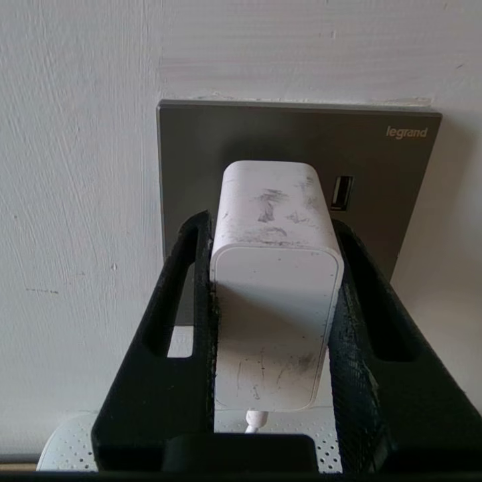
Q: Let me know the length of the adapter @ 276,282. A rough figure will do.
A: 7 centimetres
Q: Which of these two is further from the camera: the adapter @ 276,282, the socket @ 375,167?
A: the socket
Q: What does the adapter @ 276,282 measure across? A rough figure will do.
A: 3 centimetres
